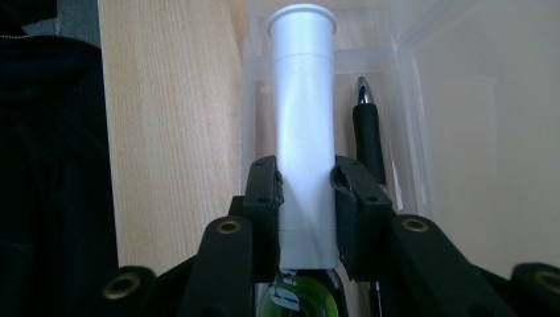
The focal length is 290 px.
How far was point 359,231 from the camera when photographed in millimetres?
72

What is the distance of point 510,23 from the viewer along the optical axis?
0.490 ft

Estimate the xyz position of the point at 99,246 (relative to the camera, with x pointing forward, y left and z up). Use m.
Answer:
(0.176, 0.111, -0.054)

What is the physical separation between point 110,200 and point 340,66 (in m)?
0.172

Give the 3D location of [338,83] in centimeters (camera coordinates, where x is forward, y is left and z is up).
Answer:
(15.2, -3.1, 3.9)

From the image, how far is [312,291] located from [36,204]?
0.185 metres

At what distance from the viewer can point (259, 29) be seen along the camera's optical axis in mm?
166

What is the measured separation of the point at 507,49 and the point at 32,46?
35.0cm

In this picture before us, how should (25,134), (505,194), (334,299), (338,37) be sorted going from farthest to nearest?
(25,134) → (338,37) → (505,194) → (334,299)

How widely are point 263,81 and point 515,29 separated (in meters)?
0.134

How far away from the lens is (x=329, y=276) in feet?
0.292

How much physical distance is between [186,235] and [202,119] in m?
0.061

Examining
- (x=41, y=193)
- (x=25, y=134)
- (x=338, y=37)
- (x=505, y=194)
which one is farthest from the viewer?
(x=25, y=134)

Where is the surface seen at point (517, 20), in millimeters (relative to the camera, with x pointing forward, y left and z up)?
(149, -124, 72)

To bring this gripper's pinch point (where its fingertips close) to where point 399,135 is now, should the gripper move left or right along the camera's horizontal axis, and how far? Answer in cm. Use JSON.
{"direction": "right", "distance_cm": 5.0}

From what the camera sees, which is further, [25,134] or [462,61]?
[25,134]

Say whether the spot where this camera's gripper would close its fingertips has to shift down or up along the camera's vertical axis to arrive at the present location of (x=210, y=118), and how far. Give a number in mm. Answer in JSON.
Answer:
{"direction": "up", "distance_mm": 28}

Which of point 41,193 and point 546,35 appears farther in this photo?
point 41,193

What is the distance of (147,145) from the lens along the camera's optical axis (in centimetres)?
15.6

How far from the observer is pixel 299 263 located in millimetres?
83

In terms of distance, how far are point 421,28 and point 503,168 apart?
0.083 metres

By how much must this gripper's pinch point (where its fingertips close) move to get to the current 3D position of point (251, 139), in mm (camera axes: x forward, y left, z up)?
(37, 23, 16)

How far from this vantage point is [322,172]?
0.282 feet

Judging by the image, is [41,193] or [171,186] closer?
[171,186]

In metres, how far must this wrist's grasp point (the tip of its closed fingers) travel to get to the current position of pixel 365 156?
0.037

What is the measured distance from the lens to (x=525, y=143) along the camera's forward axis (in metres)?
0.133

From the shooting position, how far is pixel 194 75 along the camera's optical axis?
163 mm
